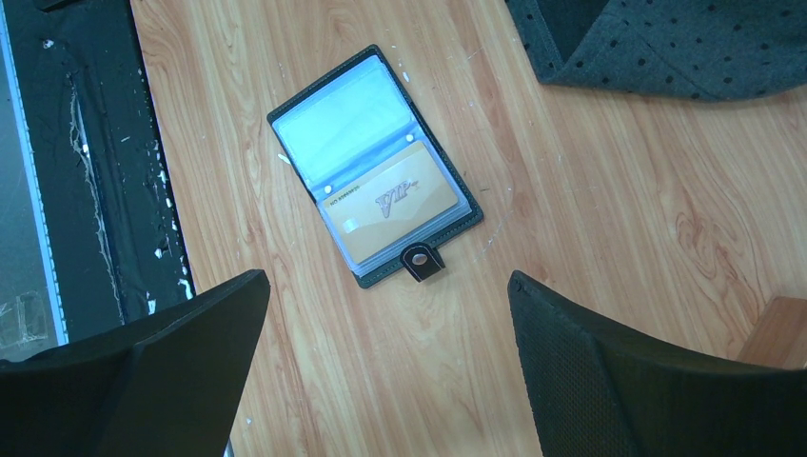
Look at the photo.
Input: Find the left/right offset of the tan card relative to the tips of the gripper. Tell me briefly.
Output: Probably 0.7 cm right.
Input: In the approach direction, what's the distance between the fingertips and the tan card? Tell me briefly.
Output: Something like 12.3 cm.
